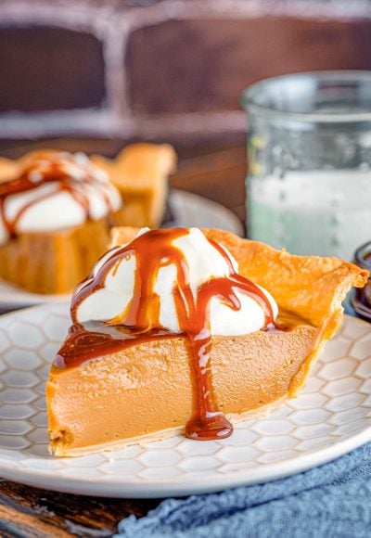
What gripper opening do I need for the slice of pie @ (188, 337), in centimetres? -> Maybe 7.4 cm.
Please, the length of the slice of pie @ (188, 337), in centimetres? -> It's 11.4 cm long.
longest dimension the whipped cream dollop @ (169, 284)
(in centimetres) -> I make the whipped cream dollop @ (169, 284) about 6.4 cm.
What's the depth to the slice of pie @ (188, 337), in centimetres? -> It's about 49.3 cm away.
